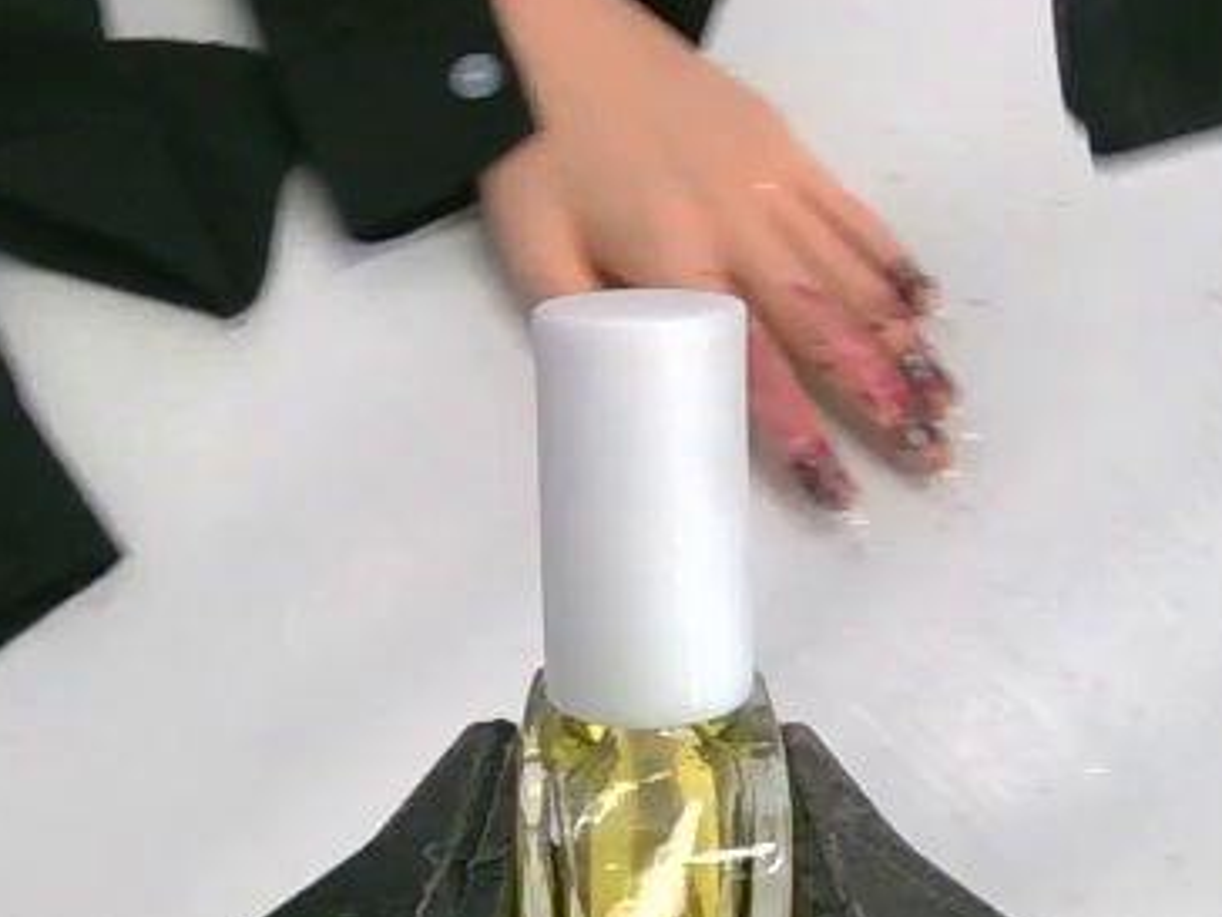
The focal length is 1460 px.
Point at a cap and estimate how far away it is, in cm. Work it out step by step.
Position in the image: (639, 347)
Edges: (542, 509), (750, 505)
Apparent size = √((750 - 542)² + (509 - 505)²) = 208 px
Real size ≈ 1.5 cm
Depth = focal length × real size / apparent size = 1460 × 1.5 / 208 = 10.5 cm
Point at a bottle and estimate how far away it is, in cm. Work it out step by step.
Position in the image: (649, 774)
Edges: (522, 749), (780, 749)
Apparent size = 780 - 522 = 258 px
Real size ≈ 2.0 cm
Depth = focal length × real size / apparent size = 1460 × 2.0 / 258 = 11.3 cm
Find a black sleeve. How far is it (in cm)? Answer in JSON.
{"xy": [354, 35], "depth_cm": 39.8}
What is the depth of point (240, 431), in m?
0.393
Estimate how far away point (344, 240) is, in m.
0.415
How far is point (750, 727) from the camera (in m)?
0.113
